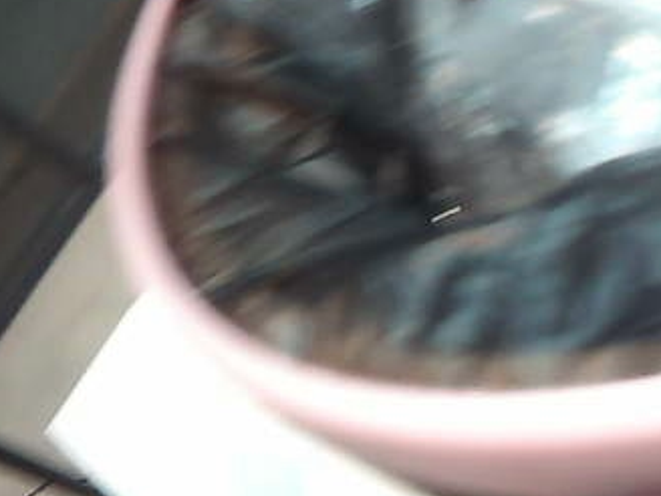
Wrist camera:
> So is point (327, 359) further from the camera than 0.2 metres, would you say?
No.
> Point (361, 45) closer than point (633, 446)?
No.
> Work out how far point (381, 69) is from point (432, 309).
~0.107 metres.
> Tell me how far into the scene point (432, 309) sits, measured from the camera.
~0.109 metres.
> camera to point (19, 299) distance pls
~2.757 metres.
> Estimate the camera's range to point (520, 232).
~0.107 metres.
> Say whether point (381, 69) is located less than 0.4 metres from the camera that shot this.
Yes.
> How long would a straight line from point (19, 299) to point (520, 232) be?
~2.802 metres.
